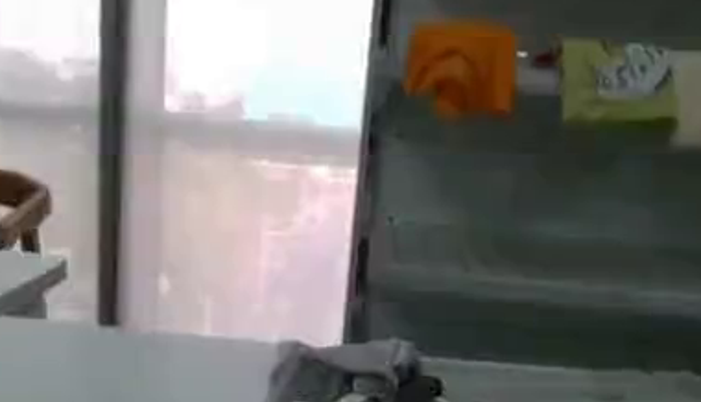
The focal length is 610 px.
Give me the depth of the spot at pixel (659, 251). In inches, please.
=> 55.5 inches
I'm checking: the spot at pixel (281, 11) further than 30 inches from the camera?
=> Yes
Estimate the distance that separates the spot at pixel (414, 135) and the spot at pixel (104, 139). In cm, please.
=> 88.6 centimeters
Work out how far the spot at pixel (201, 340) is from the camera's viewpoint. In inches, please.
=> 20.9 inches
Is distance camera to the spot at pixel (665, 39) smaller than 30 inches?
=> No
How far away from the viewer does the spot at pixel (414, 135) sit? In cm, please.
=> 146.5 centimeters
